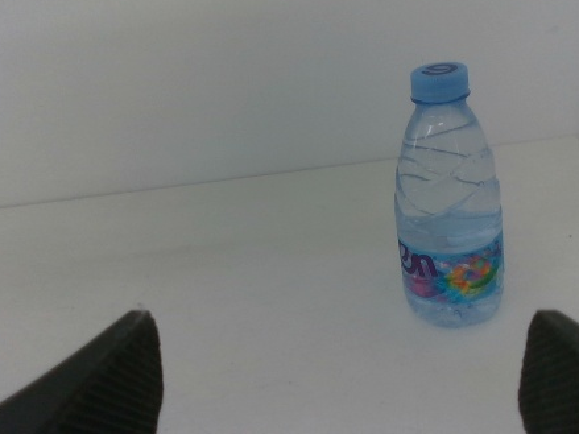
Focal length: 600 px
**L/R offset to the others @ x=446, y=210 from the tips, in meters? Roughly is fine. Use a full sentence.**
The side-to-side move that centers the gripper on the others @ x=446, y=210 is 0.07 m to the right.

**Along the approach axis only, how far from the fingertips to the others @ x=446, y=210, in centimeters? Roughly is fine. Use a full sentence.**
Projected onto the approach axis, the distance from the fingertips to the others @ x=446, y=210 comes to 21 cm.

